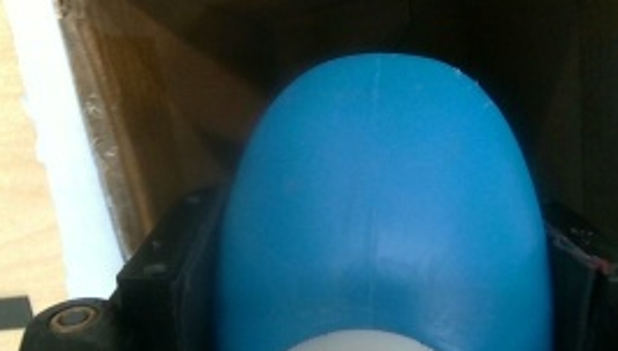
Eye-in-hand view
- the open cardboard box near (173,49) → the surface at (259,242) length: 0.067 metres
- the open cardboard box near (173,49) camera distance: 0.125 metres
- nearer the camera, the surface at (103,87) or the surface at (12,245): The surface at (103,87)
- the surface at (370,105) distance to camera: 0.084 metres
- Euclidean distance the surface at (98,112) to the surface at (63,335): 0.042 metres
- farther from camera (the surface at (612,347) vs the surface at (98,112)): The surface at (98,112)
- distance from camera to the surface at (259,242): 0.079 metres
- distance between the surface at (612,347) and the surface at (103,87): 0.091 metres
